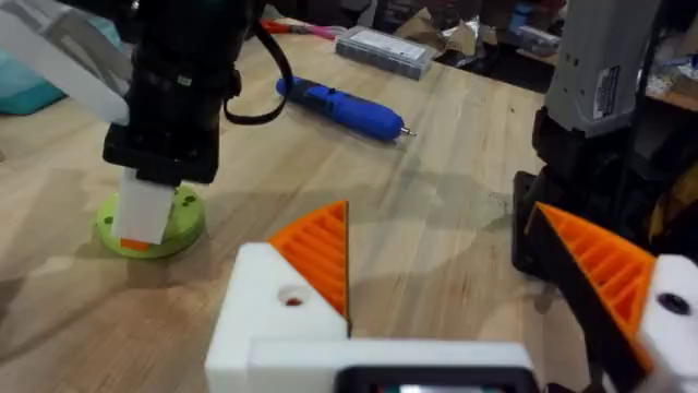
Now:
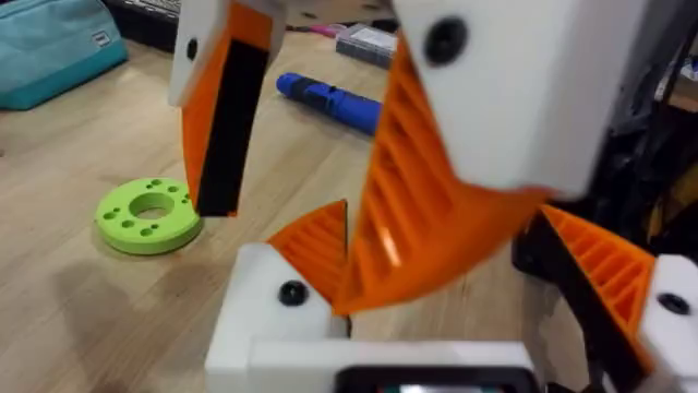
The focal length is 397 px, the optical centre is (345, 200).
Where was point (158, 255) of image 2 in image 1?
[158, 259]
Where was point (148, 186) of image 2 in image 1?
hidden
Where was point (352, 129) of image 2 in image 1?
[352, 131]
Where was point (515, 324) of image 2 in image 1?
[515, 325]
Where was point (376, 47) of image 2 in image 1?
[376, 49]
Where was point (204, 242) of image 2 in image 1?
[204, 245]
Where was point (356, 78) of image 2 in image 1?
[355, 79]
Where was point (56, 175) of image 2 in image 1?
[56, 179]
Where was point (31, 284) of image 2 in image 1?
[31, 288]
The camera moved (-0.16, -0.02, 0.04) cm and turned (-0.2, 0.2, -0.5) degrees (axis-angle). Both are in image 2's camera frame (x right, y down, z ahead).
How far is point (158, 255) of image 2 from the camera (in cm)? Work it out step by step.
In image 1: (158, 259)
Lens distortion: small
Without the rotation = (158, 259) rotated by (0.2, -0.2, 0.5) degrees = (156, 256)
Shift in x = 156 - 158 = -2 px, too small to triangulate
Estimated depth ≈ 34.4 cm
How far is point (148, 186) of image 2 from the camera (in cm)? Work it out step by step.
In image 1: hidden, so can't triangulate
Estimated depth ≈ 38.1 cm
